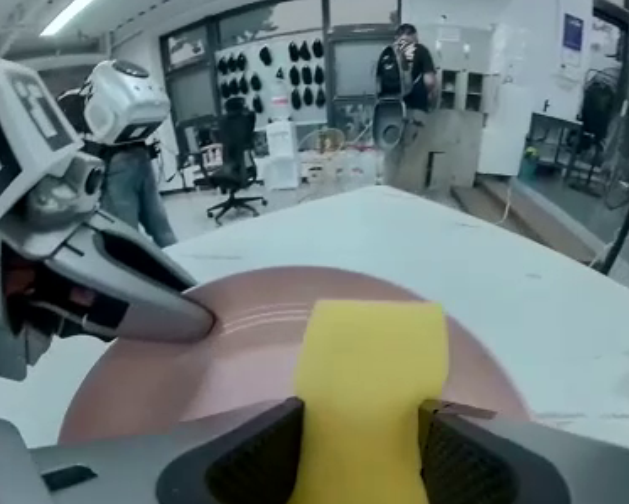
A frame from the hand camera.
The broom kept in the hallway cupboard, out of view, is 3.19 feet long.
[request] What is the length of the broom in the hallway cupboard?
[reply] The broom is 3.19 feet long.
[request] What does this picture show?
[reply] A robot gripper holds a yellow sponge-like block over a pink plate on a white table, with another robot arm at the left and people in the room behind.
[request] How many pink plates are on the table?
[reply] There is one pink plate.
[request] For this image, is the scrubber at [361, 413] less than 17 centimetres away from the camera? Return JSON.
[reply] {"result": true}
